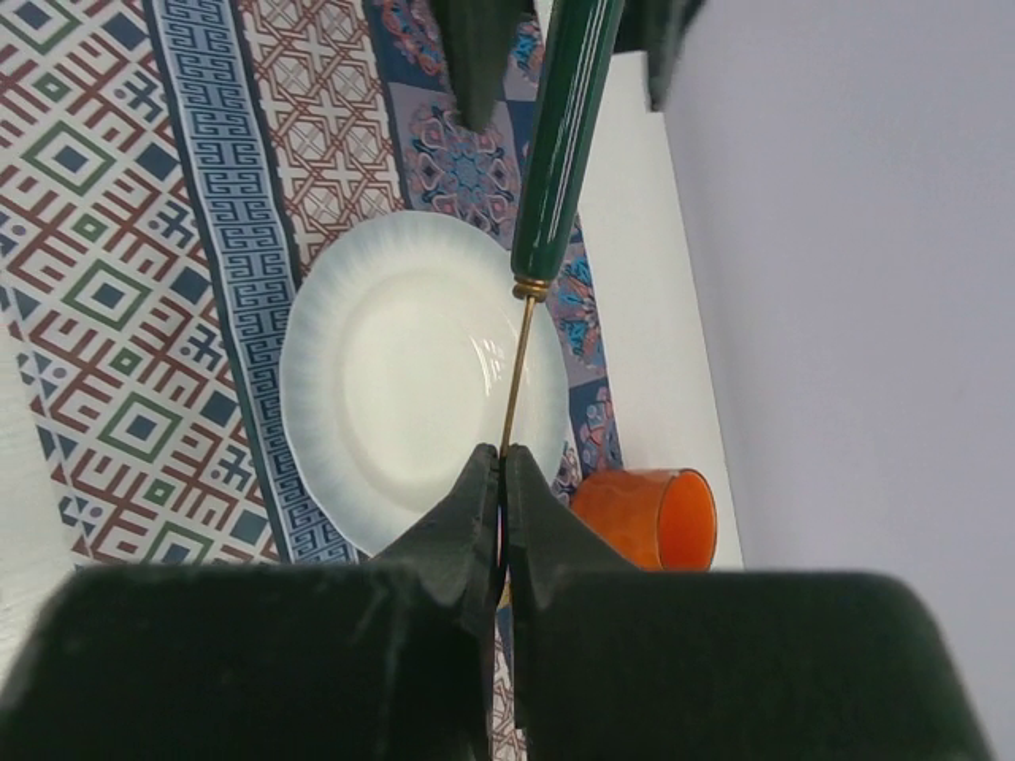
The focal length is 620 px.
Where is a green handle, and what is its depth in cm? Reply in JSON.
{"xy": [582, 27], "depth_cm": 10.9}
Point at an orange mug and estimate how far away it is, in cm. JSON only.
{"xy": [654, 516], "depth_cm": 42.9}
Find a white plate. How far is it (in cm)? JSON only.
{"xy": [406, 313], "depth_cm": 37.9}
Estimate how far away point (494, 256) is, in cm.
40.0
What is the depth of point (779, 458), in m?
0.682
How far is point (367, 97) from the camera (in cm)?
38.4
